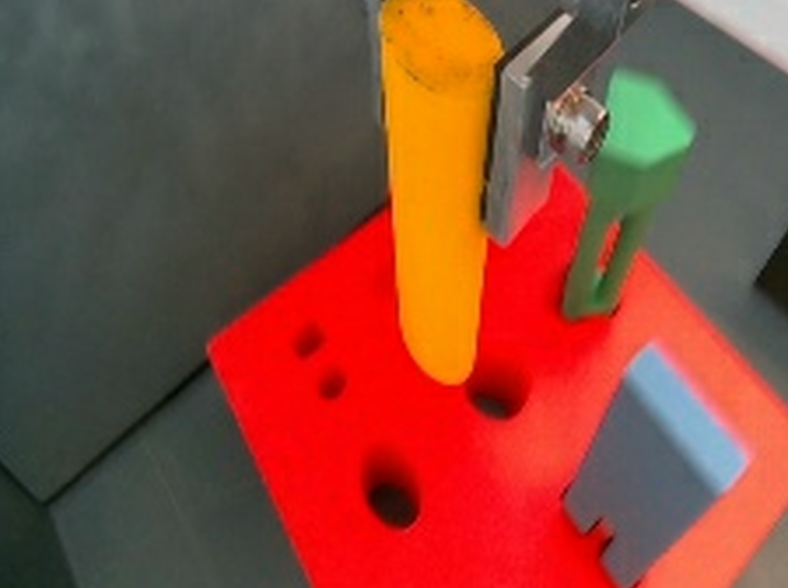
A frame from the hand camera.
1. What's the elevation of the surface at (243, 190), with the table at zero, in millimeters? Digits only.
50
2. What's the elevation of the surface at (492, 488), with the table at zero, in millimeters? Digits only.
49
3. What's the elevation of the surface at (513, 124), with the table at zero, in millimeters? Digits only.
235
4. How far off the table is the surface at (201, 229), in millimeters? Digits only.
48
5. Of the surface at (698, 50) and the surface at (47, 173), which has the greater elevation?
surface at (47, 173)
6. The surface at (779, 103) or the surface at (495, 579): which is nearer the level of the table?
surface at (779, 103)
